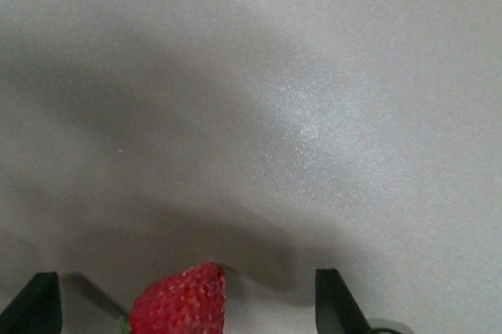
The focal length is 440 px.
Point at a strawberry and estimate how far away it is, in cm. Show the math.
Location: (180, 317)
Opposite edges: (122, 322), (223, 322)
Apparent span = 223 − 122 = 101 px
Actual span ≈ 3.1 cm
Distance = focal length × actual span ÷ apparent span = 440 × 3.1 ÷ 101 = 13.5 cm
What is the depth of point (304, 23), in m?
0.14
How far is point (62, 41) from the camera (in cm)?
13.9
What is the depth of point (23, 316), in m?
0.12
